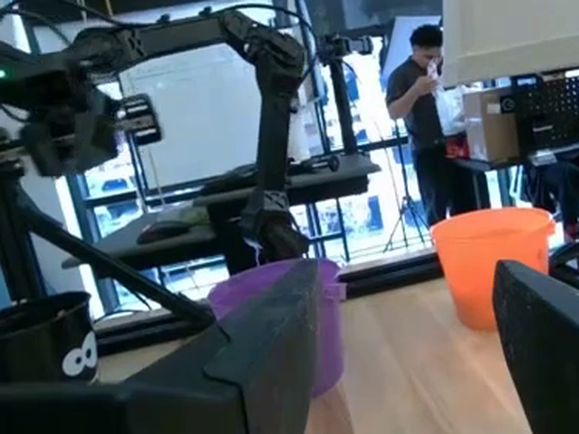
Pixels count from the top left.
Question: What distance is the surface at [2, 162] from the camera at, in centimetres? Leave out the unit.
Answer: 58.5

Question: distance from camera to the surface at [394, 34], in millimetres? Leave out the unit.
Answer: 3167

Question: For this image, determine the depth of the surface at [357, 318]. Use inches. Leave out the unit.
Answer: 27.5

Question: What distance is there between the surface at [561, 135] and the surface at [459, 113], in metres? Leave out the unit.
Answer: 0.604

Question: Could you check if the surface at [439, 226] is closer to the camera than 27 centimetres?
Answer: no

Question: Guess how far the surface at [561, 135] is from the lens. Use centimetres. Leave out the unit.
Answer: 227.4

